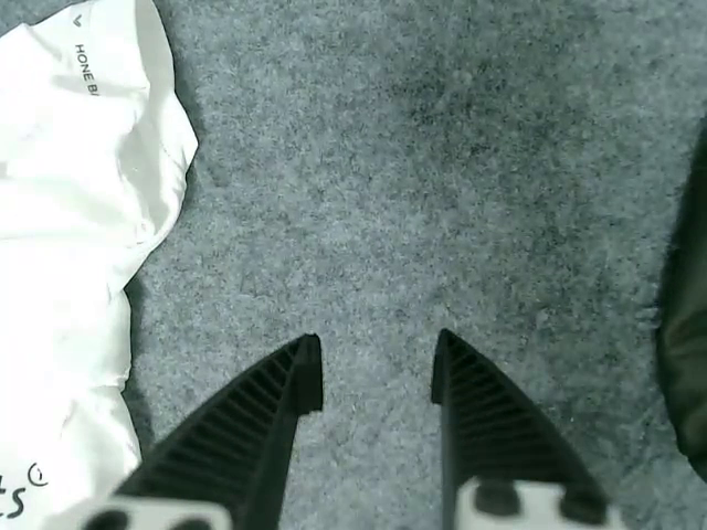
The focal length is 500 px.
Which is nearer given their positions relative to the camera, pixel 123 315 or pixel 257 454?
pixel 257 454

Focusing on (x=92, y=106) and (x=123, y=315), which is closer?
(x=92, y=106)

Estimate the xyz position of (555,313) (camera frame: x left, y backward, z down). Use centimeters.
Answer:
(-9.2, -22.6, 2.1)

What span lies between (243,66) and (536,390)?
19.6 centimetres

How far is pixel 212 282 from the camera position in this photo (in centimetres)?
23.1

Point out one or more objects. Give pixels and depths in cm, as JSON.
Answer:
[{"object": "white shirt", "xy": [76, 189], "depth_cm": 19.5}]

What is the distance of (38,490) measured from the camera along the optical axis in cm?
22.9

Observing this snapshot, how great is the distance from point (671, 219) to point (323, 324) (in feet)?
0.526

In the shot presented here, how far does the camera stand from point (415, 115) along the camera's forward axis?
216mm

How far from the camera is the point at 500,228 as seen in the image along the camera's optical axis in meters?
0.222

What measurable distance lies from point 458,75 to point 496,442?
16.8 centimetres

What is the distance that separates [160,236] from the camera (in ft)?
0.686

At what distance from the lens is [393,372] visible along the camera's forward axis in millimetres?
234

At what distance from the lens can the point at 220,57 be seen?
21.6cm

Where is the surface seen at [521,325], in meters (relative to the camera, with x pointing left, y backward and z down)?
(-0.078, -0.228, 0.027)

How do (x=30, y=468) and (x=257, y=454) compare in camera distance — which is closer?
(x=257, y=454)

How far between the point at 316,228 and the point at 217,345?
0.073m

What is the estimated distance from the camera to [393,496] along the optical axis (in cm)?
24.3
